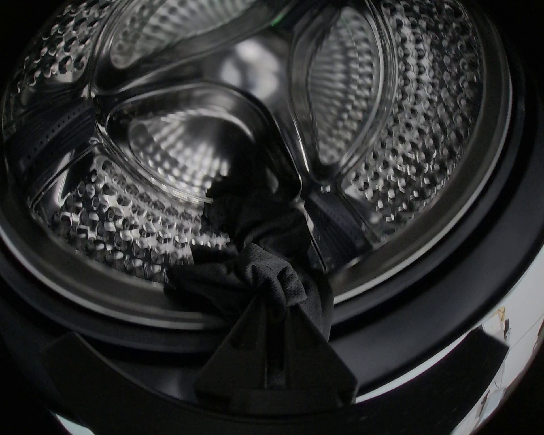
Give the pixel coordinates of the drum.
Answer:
[408, 130]

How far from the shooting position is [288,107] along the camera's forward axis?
0.568 ft

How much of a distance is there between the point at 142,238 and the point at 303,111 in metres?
0.29

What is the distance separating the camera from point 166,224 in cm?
20.5

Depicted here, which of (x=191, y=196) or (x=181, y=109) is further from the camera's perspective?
(x=191, y=196)

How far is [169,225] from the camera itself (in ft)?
0.69

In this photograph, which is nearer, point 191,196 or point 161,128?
point 161,128

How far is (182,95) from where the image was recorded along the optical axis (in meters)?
0.14

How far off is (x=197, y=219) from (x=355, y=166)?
323mm

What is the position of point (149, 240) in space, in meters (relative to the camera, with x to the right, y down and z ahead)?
(-0.175, 0.033, 0.171)

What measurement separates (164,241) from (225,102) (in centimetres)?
21.9

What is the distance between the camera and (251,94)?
0.16 meters

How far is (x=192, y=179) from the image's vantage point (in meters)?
0.24

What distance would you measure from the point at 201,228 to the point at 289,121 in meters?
0.23

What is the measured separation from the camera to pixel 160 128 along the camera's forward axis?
0.16m

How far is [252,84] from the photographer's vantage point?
0.470 feet

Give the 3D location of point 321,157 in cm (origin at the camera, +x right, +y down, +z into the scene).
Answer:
(9.6, -11.6, 26.4)
